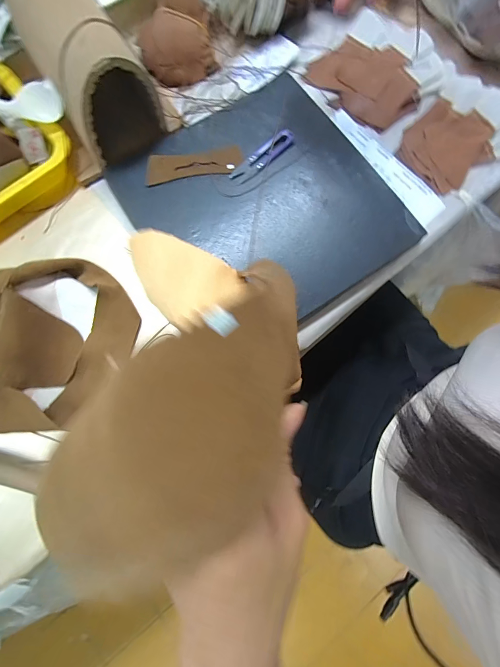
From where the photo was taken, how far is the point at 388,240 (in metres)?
0.386

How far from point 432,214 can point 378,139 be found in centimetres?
13.5

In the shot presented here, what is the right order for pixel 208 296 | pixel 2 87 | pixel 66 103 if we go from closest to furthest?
pixel 208 296 < pixel 66 103 < pixel 2 87

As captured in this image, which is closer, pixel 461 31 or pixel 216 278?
pixel 216 278

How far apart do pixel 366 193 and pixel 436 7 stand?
0.365 m

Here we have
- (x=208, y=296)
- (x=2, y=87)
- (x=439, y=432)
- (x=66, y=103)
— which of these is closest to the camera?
(x=208, y=296)

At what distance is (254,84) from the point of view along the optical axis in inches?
17.61

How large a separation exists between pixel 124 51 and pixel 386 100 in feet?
1.165

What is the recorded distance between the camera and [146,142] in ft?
1.372

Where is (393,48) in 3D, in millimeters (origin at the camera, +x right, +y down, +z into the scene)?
(213, -423, 441)

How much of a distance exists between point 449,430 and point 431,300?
3.324 ft

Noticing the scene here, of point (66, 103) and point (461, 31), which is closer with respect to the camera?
point (66, 103)

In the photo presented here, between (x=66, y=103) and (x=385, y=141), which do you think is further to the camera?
(x=385, y=141)

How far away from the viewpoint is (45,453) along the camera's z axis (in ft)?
1.273

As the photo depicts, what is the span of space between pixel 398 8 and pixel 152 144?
446 millimetres

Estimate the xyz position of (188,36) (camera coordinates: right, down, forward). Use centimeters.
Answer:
(-8.4, -40.8, 41.5)

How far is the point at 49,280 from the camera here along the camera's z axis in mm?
376

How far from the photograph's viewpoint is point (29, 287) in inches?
14.38

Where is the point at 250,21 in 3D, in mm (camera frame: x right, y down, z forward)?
(2, -455, 438)

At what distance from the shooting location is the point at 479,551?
0.557 feet

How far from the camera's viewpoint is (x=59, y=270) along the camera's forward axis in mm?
379

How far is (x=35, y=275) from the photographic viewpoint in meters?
0.367

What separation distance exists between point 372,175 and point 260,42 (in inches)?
11.02
